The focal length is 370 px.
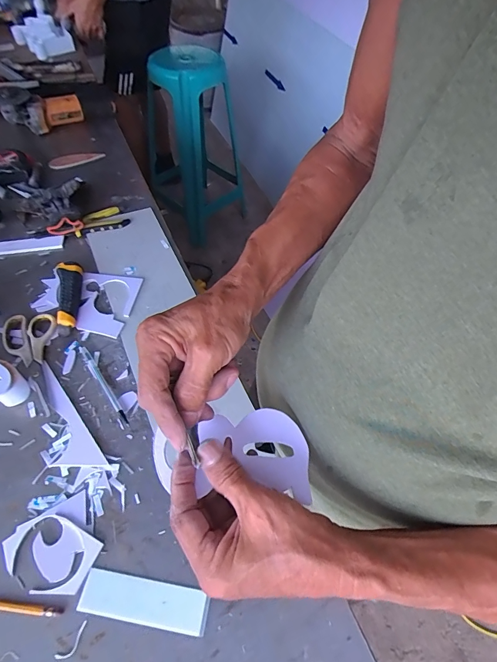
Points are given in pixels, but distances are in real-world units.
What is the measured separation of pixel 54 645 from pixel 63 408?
0.849ft

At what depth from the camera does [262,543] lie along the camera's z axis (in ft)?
0.775

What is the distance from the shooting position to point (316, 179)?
36.7 centimetres

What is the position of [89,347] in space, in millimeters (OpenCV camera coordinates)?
(-249, 26, 581)

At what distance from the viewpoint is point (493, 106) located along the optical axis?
0.521 feet

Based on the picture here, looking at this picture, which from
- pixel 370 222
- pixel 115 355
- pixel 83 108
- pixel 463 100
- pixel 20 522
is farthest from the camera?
pixel 83 108

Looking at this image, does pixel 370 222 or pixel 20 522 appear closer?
pixel 370 222

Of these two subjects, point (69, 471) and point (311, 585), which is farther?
point (69, 471)

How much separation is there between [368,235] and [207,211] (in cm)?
155.0

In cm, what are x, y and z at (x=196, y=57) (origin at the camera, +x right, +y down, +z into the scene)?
(-19.5, -102.8, 139.6)

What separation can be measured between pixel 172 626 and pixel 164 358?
1.031 ft

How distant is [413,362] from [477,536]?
13.3 centimetres

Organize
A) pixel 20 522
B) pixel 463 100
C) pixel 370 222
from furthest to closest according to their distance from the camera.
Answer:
pixel 20 522, pixel 370 222, pixel 463 100

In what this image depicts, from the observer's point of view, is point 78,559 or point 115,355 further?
point 115,355

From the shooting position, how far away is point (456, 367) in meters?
0.225

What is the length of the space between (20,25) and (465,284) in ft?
4.981

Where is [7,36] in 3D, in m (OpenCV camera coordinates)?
(-0.722, -0.882, 1.113)

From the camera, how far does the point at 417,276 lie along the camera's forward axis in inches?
8.48

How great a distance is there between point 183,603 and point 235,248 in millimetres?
1546

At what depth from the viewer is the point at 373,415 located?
0.856 feet

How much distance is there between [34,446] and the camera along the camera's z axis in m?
0.489

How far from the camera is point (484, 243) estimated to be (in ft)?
0.588

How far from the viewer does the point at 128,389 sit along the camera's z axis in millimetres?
540
